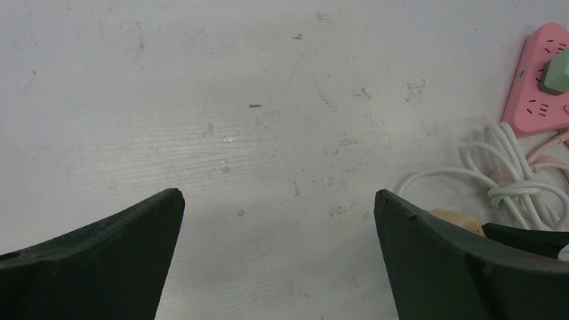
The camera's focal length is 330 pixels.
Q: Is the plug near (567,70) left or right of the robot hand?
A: Right
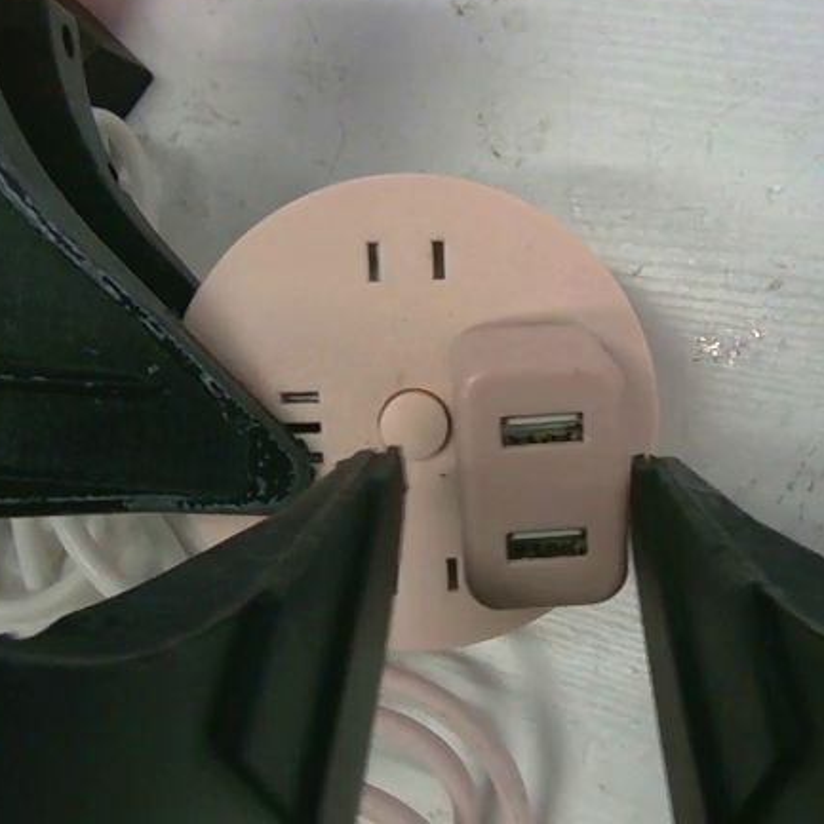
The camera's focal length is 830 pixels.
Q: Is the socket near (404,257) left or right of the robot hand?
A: Left
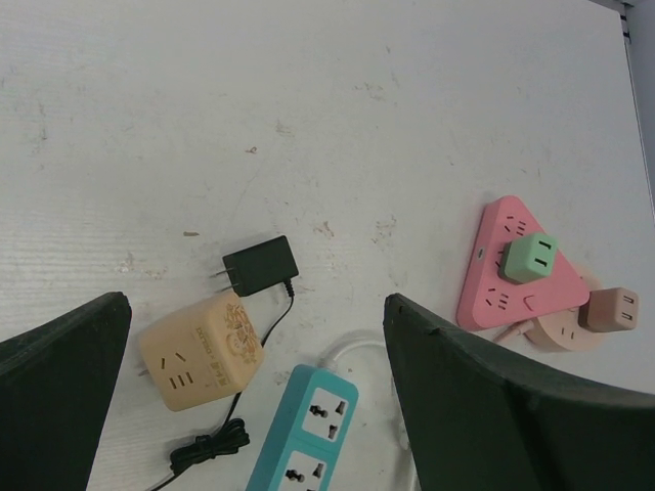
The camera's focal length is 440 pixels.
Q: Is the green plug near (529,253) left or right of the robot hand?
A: Right
